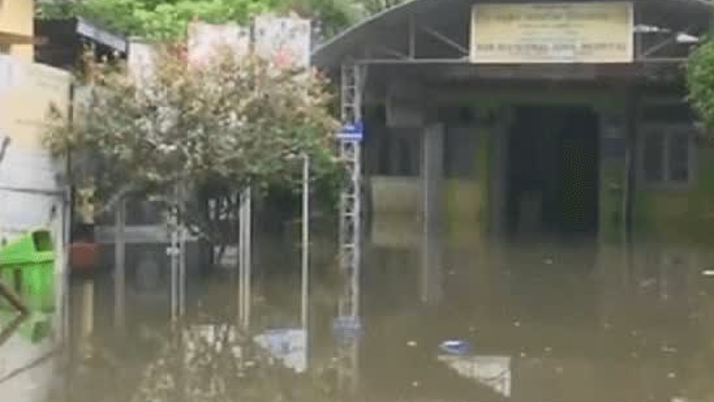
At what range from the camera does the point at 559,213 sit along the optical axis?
105ft

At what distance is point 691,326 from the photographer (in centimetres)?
1408

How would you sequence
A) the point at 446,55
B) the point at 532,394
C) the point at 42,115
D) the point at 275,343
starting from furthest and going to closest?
the point at 446,55 > the point at 42,115 > the point at 275,343 > the point at 532,394

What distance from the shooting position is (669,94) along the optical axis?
28.7 metres

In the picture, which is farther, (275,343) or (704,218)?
(704,218)

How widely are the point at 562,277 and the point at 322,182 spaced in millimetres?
6171

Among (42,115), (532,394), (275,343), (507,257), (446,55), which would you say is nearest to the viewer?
(532,394)

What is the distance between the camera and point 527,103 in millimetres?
29790

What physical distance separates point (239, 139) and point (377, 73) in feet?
32.1

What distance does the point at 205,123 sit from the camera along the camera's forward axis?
673 inches

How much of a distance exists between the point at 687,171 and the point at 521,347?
17226 mm

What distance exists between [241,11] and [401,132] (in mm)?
4350

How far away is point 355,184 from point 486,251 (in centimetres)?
235

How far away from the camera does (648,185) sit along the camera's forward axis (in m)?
29.3

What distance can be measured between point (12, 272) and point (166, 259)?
479 centimetres

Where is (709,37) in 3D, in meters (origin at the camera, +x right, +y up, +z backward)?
(5.01, 2.34, -22.85)

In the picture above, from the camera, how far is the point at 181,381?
410 inches

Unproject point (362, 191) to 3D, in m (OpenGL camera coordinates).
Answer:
(0.10, 0.18, -29.00)

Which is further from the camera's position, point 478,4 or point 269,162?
point 478,4

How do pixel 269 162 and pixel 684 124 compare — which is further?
pixel 684 124

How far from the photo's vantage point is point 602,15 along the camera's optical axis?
23506mm

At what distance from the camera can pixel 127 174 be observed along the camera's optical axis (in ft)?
57.1

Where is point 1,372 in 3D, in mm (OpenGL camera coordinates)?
(-2407, -1165, -10561)
